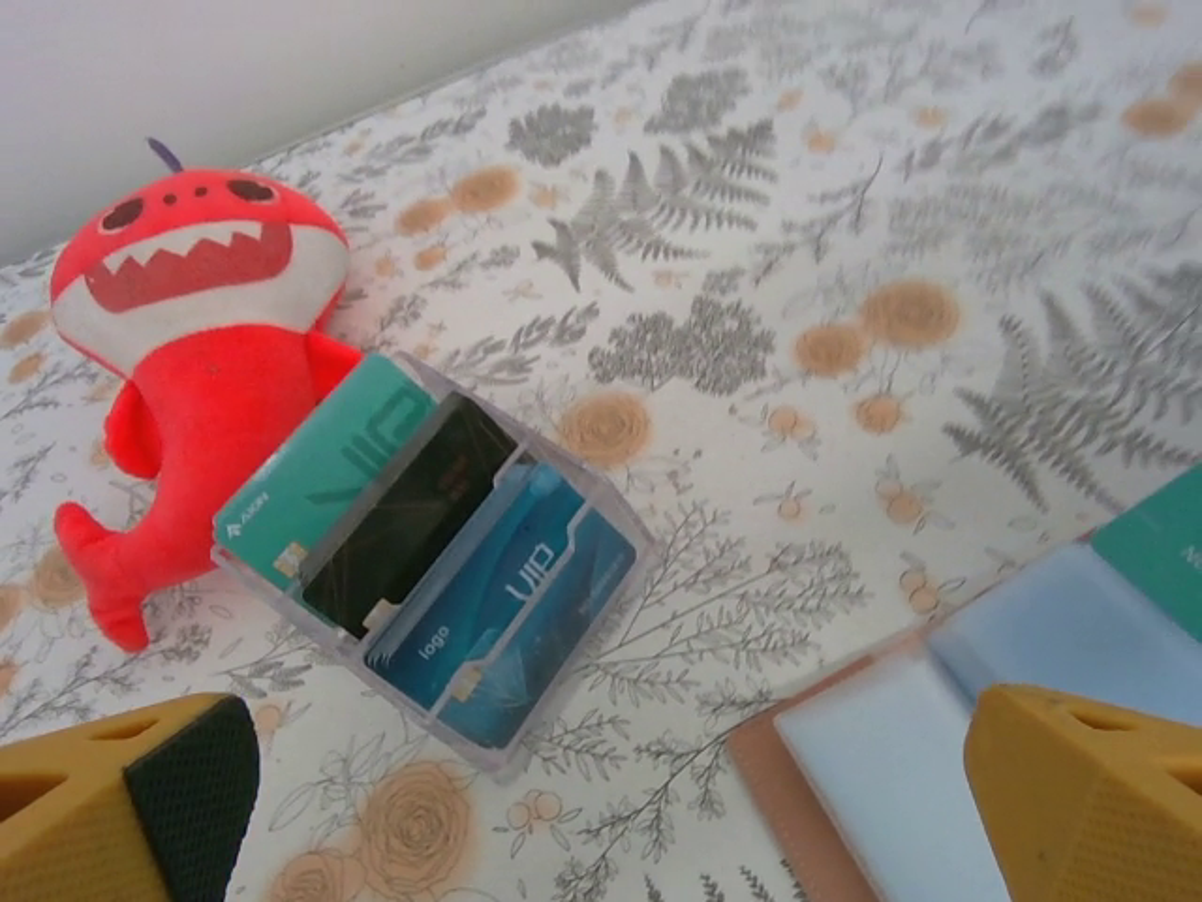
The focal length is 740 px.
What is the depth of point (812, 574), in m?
0.28
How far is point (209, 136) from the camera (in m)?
0.54
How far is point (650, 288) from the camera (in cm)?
37.0
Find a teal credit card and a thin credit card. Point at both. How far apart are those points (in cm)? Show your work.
Teal credit card: at (303, 489), depth ≈ 26.6 cm
Thin credit card: at (385, 555), depth ≈ 25.6 cm
Gap in the image plane ≈ 4.0 cm
Depth gap = 26.6 - 25.6 = 1.0 cm
Total distance = sqrt(gap in the image plane^2 + depth gap^2) = sqrt(4.0^2 + 1.0^2) = 4.1 cm
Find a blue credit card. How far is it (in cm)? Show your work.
Pixel: (432, 649)
Edge pixels: (427, 709), (588, 508)
Size in pixels = sqrt((588 - 427)^2 + (709 - 508)^2) = 258 px
Physical size ≈ 8.5 cm
Distance = focal length * physical size / size in pixels = 740 * 8.5 / 258 = 24.4 cm
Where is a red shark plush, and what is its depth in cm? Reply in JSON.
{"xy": [198, 290], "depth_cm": 31.3}
